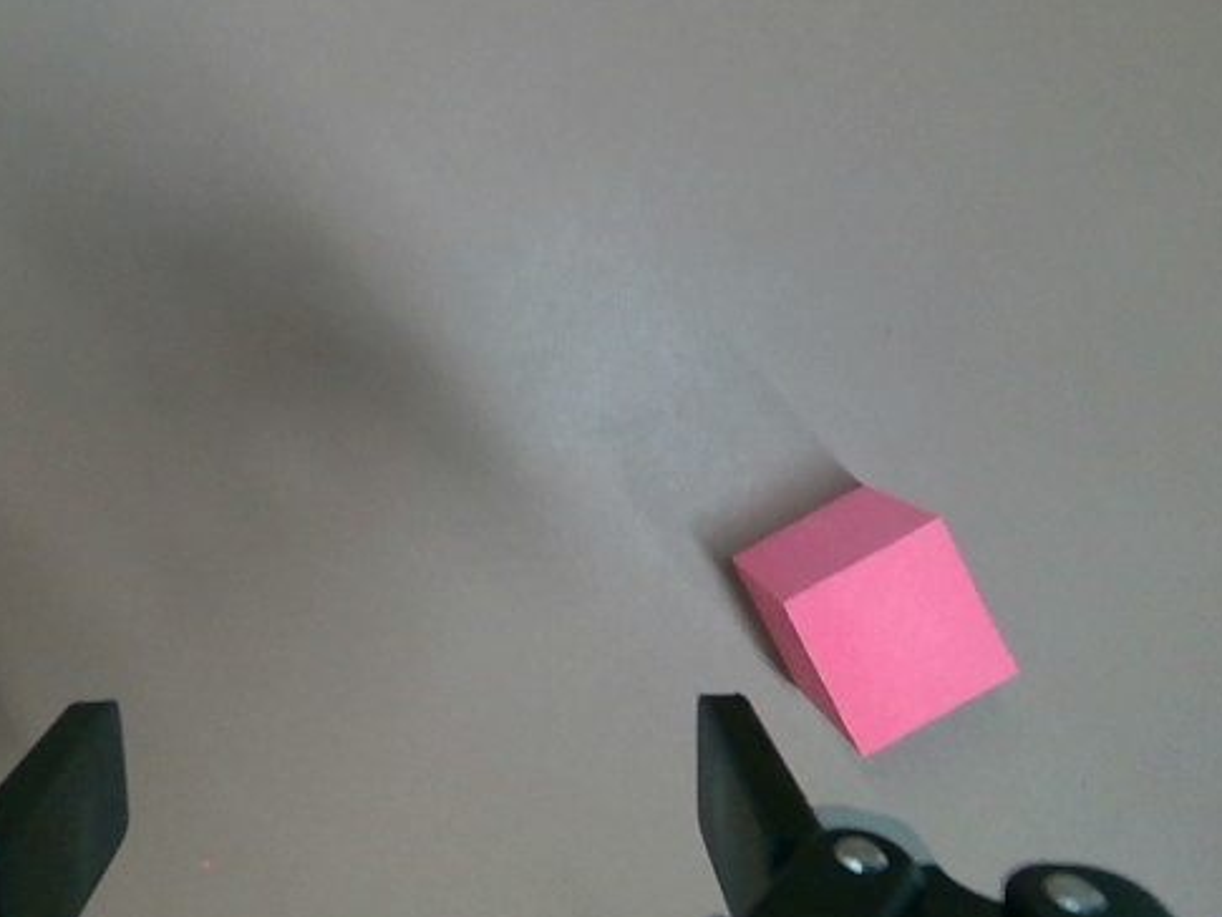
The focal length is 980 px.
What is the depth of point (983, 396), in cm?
37.0
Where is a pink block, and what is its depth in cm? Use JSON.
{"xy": [865, 595], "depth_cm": 31.0}
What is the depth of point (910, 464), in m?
0.37
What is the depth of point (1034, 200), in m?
0.37
